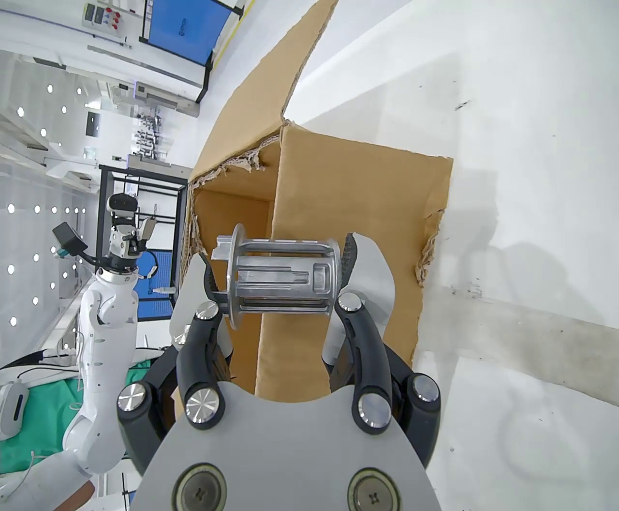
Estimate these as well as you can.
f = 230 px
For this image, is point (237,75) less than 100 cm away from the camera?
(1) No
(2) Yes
1

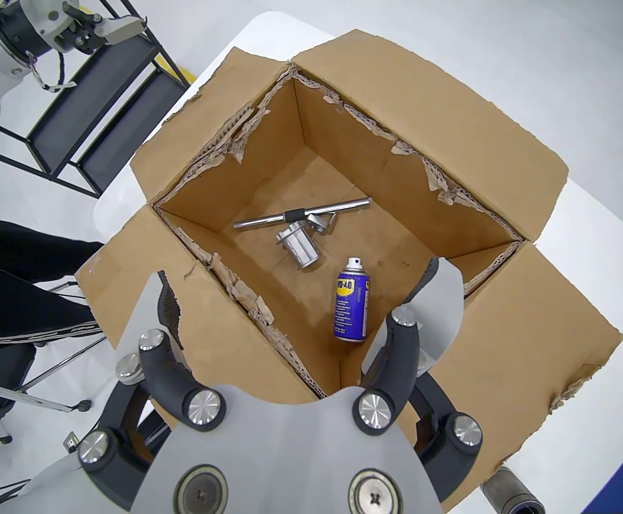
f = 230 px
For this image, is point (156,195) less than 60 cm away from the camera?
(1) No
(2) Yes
2

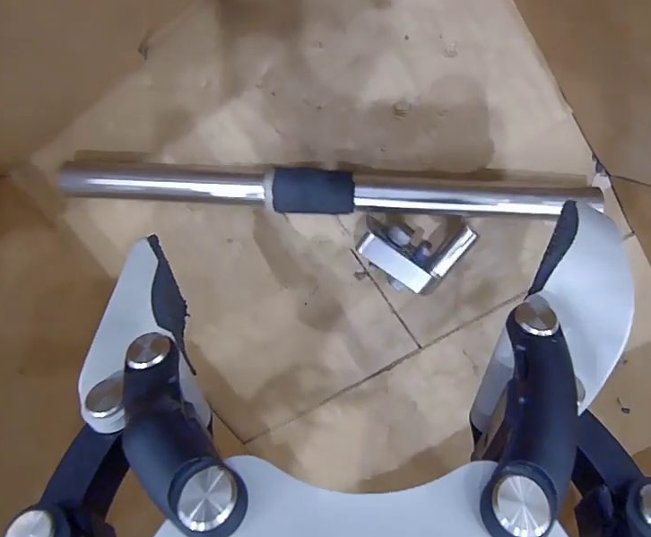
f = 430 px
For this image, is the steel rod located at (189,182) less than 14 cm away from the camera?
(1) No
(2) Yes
1

